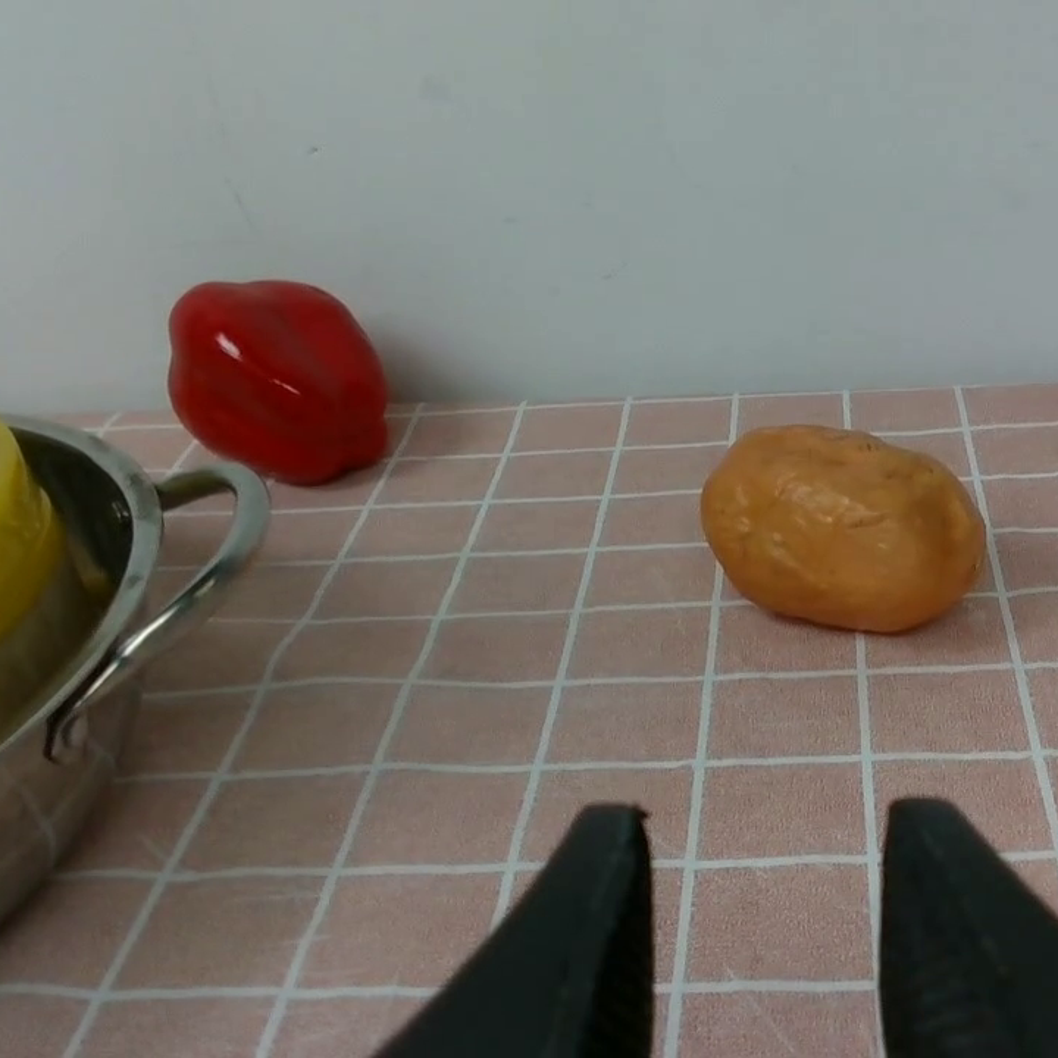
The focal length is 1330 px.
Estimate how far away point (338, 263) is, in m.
0.57
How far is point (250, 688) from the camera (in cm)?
41.9
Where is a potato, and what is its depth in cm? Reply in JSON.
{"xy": [842, 523], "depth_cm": 39.0}
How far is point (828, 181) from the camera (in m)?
0.53
